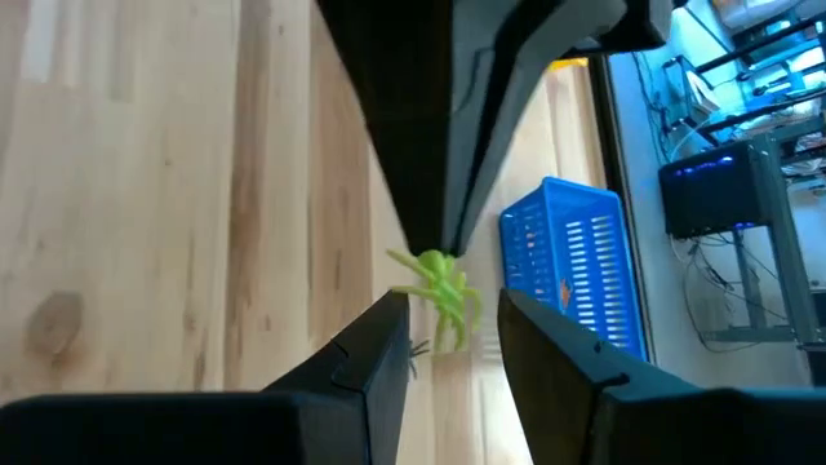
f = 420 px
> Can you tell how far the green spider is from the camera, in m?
0.106 m.
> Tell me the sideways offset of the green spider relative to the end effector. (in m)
Left by 0.004 m.
